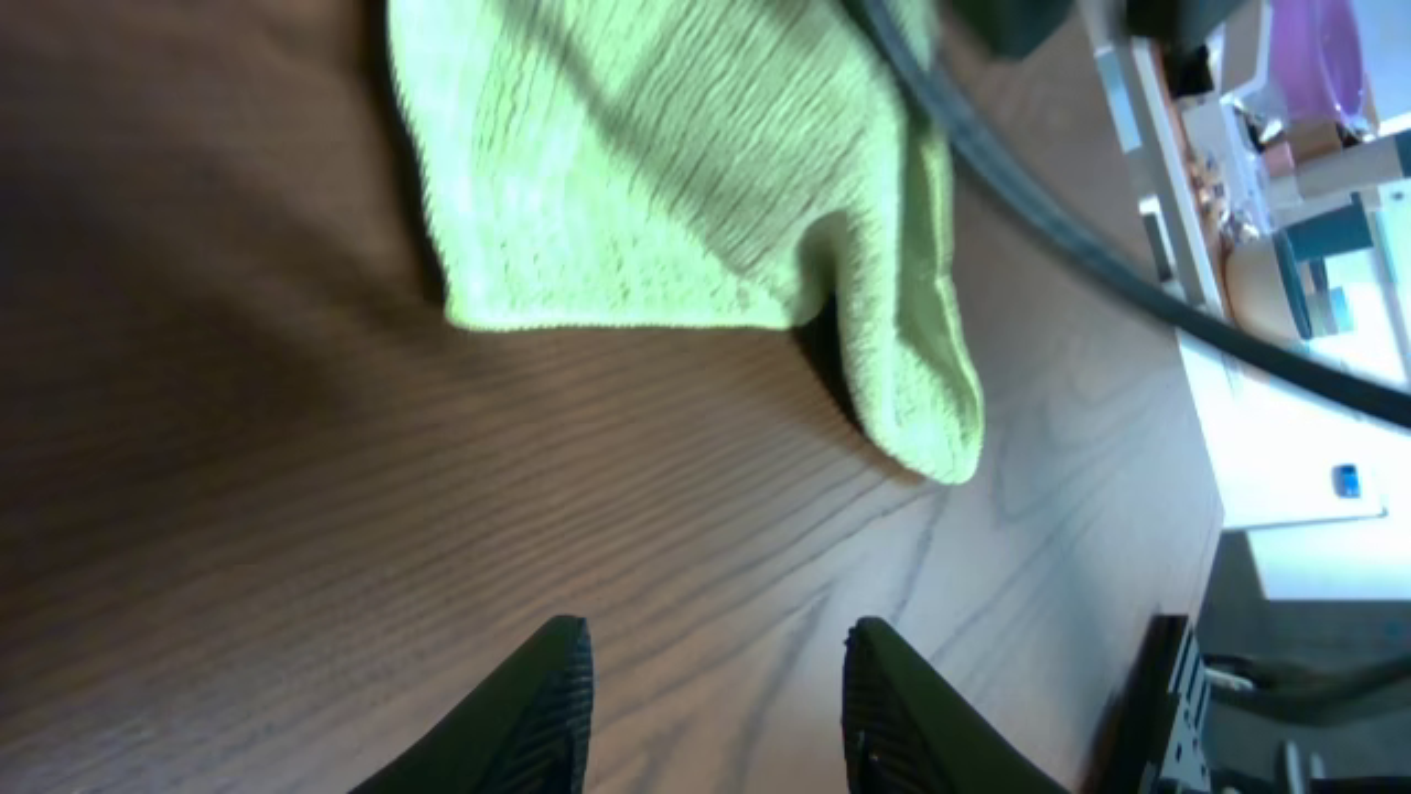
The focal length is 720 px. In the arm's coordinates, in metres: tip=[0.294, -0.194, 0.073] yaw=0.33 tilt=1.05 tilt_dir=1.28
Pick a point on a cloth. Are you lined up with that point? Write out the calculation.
Cloth: at (688, 173)
Spot straight below the gripper: (418, 644)
Gap right in the image ≈ 0.047 m
Gap up in the image ≈ 0.127 m
Image right, in the arm's axes = (cos(yaw), sin(yaw)) = (cos(0.33), sin(0.33)) = (0.946, 0.324)
Image up, in the arm's axes = (-sin(yaw), cos(yaw)) = (-0.324, 0.946)
Move = gap right × image right + gap up × image up = 0.047 × (0.946, 0.324) + 0.127 × (-0.324, 0.946) = (0.003, 0.135) m
Target = tip + move = (0.294, -0.194) + (0.003, 0.135) = (0.297, -0.059) m
Distance to move = √(0.003² + 0.135²) = 0.135 m
Lined up (within 0.02 m)? 0.135 ≥ 0.02, so no
